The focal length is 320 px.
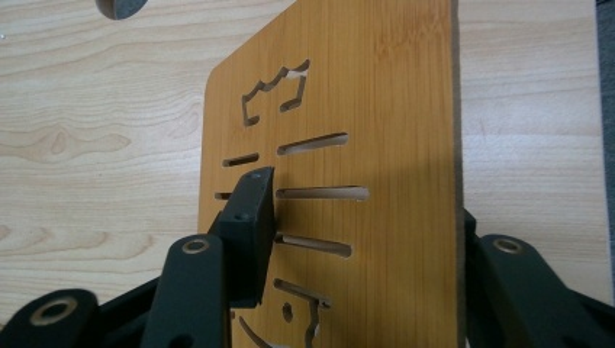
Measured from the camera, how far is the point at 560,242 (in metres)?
0.128

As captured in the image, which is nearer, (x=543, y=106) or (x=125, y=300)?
(x=125, y=300)

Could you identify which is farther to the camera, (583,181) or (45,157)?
(45,157)

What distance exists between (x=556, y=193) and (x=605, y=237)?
23 mm

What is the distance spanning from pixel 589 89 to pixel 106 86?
10.07 inches

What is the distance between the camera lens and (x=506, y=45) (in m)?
0.139

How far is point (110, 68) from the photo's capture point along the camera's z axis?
200mm

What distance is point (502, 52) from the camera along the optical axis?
13.9cm

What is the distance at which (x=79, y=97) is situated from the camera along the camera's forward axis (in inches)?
8.09

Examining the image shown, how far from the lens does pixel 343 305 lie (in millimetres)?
78

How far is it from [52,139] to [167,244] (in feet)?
0.377

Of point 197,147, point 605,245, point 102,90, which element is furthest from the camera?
point 102,90

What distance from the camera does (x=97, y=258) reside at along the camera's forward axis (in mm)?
189

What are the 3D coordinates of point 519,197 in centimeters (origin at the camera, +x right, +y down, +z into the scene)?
(9.1, 1.0, 13.3)

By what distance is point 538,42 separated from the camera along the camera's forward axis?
0.445ft

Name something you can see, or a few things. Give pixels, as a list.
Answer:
- board [377, 109]

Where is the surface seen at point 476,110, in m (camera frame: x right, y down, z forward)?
(0.076, -0.029, 0.140)
